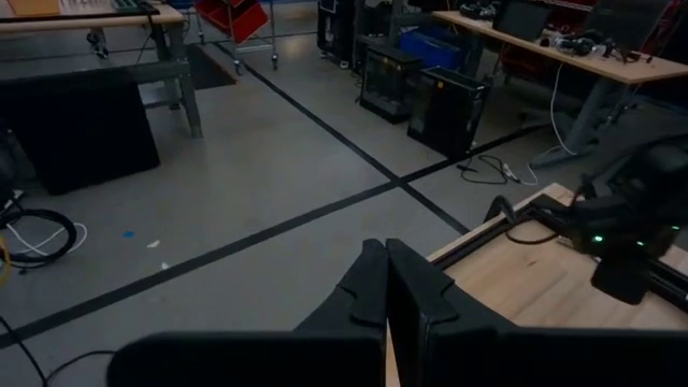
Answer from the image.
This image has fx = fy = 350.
Input: Estimate the camera's range to the surface at (547, 130). Use feet. Format: JSON
Output: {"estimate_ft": 9.9}
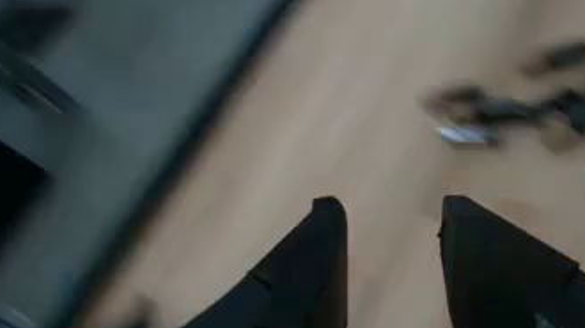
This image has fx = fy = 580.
Input: Estimate the camera's range to the surface at (360, 211). Use feet. Format: JSON
Output: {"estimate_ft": 1.3}
